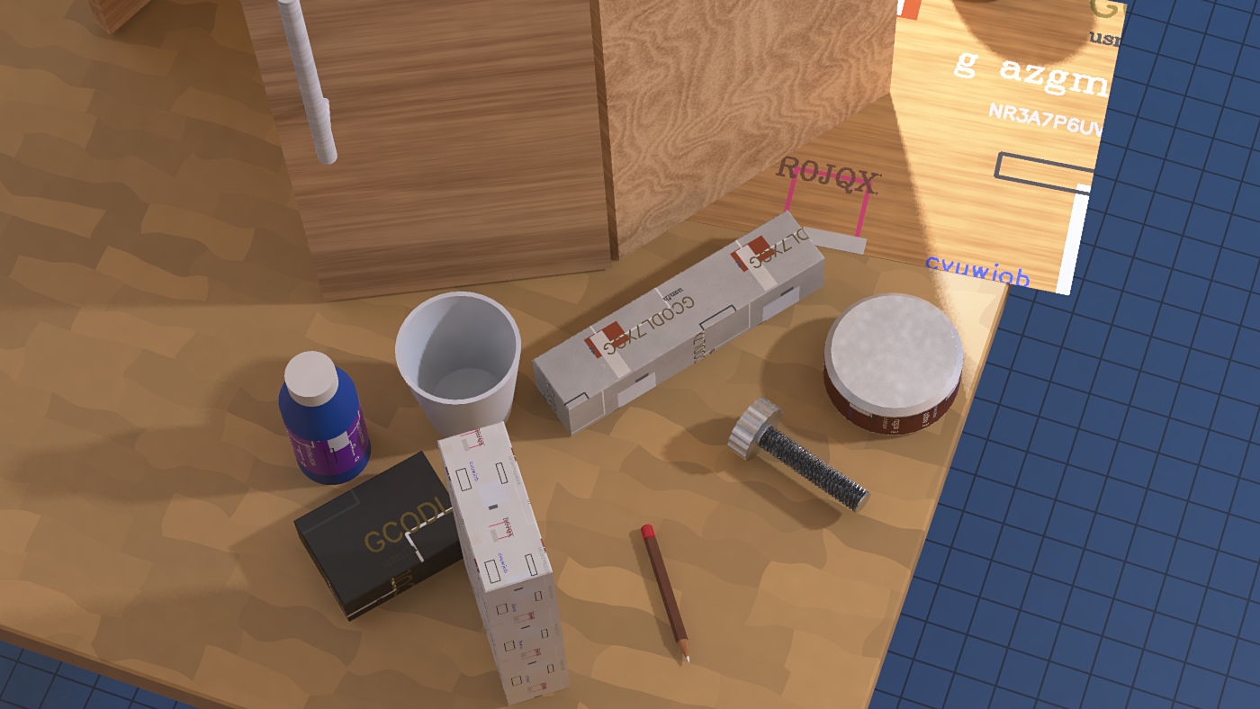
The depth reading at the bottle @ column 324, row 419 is 1.69 meters.
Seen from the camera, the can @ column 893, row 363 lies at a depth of 1.74 meters.
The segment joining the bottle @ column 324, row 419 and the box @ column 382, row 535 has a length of 0.08 meters.
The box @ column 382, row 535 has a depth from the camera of 1.71 meters.
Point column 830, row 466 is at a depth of 1.72 meters.
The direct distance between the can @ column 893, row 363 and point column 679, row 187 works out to 0.18 meters.
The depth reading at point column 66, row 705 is 2.52 meters.
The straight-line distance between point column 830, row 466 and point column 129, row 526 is 0.43 meters.
